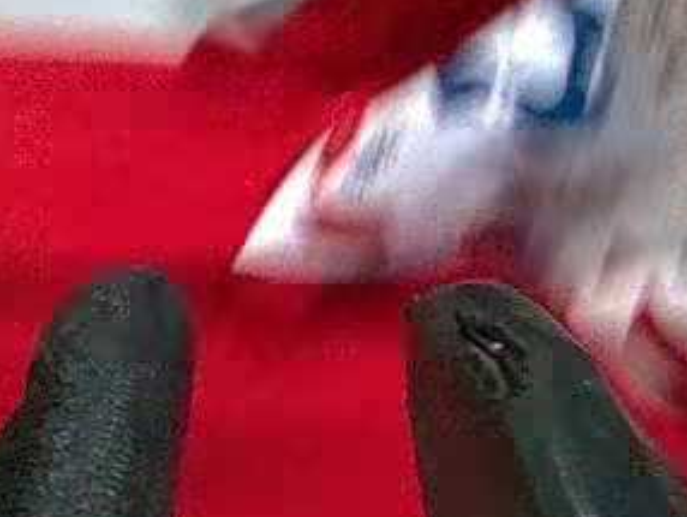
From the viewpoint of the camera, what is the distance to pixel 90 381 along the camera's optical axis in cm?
7.0

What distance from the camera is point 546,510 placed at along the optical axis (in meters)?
0.065

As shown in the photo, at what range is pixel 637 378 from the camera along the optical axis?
0.213 meters

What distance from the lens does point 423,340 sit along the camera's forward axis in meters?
0.094

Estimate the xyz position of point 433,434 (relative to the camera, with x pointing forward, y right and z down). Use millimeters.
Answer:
(92, 8, 16)

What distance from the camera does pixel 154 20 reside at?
1.121 feet

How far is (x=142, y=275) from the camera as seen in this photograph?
0.088 meters

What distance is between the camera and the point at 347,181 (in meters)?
0.230

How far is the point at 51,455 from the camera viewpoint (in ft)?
0.207

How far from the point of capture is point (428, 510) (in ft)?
0.313
